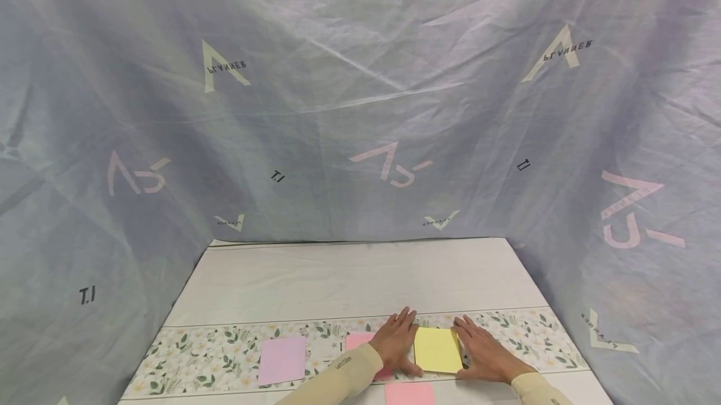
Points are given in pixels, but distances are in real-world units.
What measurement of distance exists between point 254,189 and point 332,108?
32.8cm

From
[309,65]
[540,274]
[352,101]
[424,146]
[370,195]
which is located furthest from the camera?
[540,274]

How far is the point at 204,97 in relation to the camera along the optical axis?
20.61 inches

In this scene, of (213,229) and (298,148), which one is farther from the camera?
(213,229)

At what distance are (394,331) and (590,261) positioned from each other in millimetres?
452

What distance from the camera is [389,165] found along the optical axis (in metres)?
0.624

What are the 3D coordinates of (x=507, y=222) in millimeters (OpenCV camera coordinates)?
(460, 68, 829)

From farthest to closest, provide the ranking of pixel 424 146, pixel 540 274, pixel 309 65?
pixel 540 274 → pixel 424 146 → pixel 309 65

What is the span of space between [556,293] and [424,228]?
386mm

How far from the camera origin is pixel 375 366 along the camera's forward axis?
1.639 ft

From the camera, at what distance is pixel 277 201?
736mm

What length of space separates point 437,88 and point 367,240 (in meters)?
0.551

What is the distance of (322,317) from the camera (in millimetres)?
695

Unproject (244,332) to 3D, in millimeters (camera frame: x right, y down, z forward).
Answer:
(-287, 361, 663)

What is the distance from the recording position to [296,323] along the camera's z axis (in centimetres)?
68.2

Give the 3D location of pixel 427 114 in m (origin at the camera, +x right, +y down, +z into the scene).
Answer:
(0.136, -0.196, 0.536)

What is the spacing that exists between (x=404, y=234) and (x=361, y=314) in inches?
11.58

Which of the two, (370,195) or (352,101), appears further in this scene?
(370,195)

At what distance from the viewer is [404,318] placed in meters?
0.633

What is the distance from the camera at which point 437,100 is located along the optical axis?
0.516 meters

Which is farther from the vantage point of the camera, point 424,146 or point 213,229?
point 213,229

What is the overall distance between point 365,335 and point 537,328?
1.411 ft

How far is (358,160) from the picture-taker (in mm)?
615
